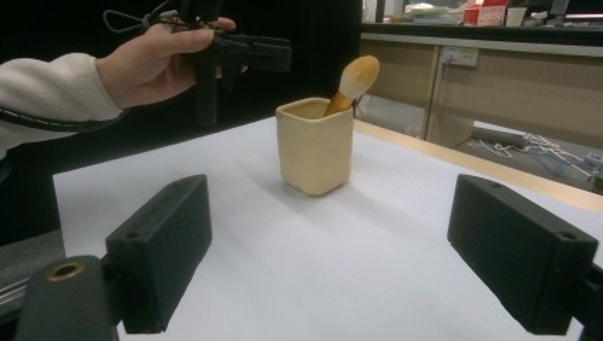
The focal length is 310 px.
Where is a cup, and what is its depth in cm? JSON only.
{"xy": [313, 135], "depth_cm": 36.8}
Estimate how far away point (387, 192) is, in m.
0.421
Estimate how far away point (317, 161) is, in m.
0.385
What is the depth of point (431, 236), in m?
0.341
